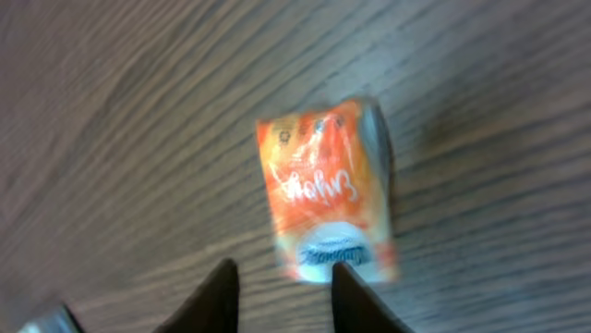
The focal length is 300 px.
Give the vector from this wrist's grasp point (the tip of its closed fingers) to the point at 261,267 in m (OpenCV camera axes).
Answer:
(-0.018, 0.025, 0.079)

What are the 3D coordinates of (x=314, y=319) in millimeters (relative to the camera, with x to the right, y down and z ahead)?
(12, 87, 169)

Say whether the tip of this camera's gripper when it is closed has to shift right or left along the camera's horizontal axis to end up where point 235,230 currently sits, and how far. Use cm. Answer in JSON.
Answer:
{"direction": "left", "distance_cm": 3.4}

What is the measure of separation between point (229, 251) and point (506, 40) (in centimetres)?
17.0

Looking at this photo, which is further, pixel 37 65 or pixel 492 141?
pixel 37 65

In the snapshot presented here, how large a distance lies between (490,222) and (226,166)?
132 mm

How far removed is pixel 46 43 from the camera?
0.658 ft

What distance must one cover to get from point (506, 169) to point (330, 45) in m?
0.092

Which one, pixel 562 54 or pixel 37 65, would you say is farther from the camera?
pixel 37 65

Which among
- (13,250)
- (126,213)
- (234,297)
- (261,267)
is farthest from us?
(13,250)

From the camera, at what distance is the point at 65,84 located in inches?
7.95

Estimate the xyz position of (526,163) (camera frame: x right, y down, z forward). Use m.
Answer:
(0.095, -0.001, 0.120)

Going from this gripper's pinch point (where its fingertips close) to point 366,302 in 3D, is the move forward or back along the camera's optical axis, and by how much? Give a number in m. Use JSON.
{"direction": "back", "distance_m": 0.029}

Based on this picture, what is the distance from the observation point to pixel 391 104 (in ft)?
0.437

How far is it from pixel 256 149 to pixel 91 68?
12.6 centimetres

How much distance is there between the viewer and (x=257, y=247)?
173mm

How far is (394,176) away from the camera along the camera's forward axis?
0.139 meters

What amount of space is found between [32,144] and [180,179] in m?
0.139

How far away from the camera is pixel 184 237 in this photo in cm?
19.1

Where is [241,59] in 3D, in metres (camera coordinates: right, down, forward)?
(-0.026, -0.054, 0.154)

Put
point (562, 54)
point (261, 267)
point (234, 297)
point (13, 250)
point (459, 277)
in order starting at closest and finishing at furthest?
point (234, 297) < point (562, 54) < point (459, 277) < point (261, 267) < point (13, 250)

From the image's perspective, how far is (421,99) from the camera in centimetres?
12.9

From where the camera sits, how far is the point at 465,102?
123 millimetres

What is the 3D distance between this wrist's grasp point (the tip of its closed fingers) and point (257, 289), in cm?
9.5

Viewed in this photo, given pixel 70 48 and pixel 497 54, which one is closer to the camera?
pixel 497 54

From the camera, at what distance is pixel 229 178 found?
17.0cm

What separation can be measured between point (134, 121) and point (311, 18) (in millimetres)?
125
